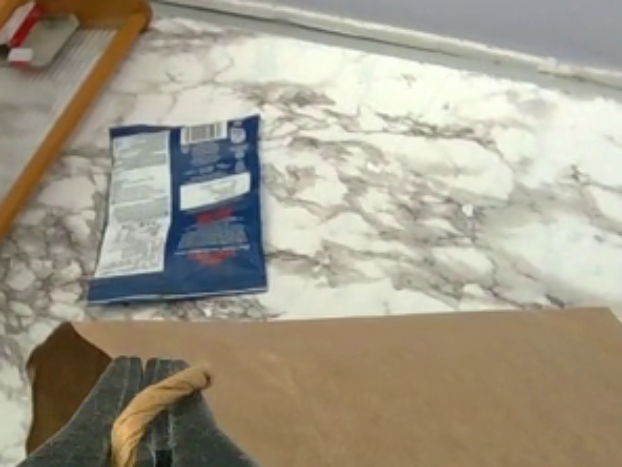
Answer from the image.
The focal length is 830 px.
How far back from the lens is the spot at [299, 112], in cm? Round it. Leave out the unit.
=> 73
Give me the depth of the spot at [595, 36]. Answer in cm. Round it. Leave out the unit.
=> 70
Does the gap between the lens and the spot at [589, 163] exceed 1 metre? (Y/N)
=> N
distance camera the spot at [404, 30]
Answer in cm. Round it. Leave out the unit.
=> 77
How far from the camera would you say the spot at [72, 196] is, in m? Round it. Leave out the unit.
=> 0.71
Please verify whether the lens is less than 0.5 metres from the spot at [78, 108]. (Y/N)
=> N
